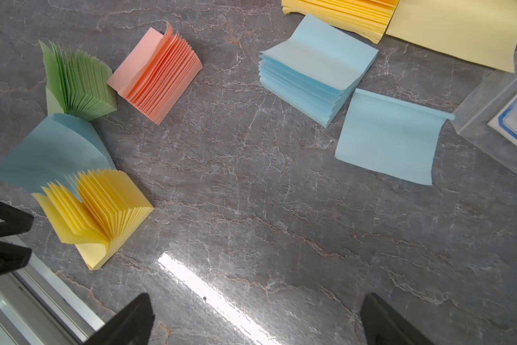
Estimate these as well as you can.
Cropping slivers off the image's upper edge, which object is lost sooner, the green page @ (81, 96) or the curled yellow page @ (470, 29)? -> the curled yellow page
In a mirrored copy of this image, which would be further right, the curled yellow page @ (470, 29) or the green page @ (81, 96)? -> the green page
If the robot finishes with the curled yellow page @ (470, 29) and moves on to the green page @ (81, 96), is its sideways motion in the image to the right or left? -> left
